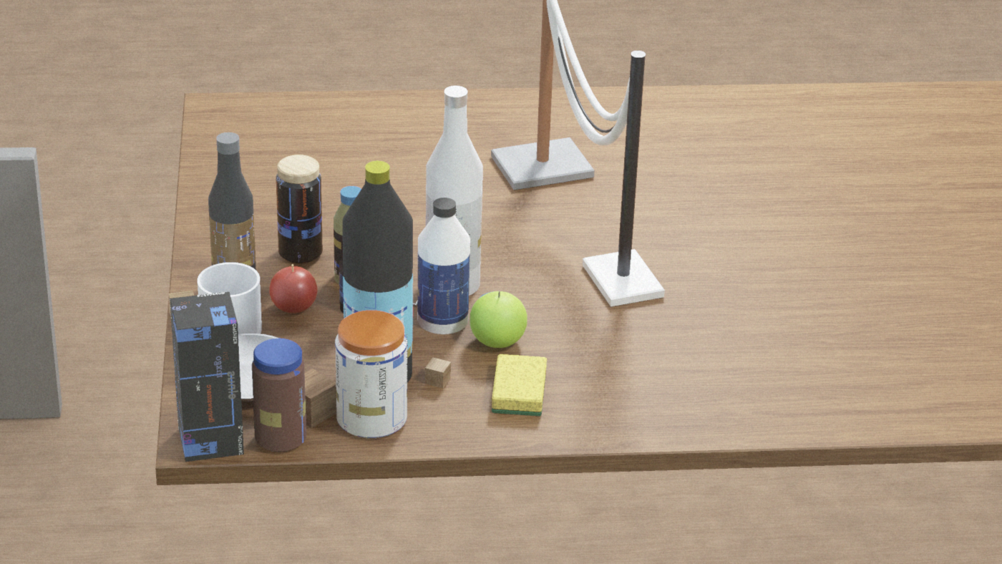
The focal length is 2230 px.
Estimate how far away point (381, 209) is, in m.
2.74
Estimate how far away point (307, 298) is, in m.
2.99
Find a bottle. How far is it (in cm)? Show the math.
Pixel: (231, 207)
Edge pixels: (228, 132), (233, 262)
Apparent size = √((233 − 228)² + (262 − 132)²) = 130 px
Real size ≈ 18.3 cm
Distance from the camera = focal length × real size ÷ apparent size = 2230 × 18.3 ÷ 130 = 313.9 cm
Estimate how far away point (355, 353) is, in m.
2.73
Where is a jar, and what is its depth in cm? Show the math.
Pixel: (299, 209)
Edge pixels: (297, 154), (300, 262)
Apparent size = √((300 − 297)² + (262 − 154)²) = 108 px
Real size ≈ 15.3 cm
Distance from the camera = focal length × real size ÷ apparent size = 2230 × 15.3 ÷ 108 = 315.9 cm
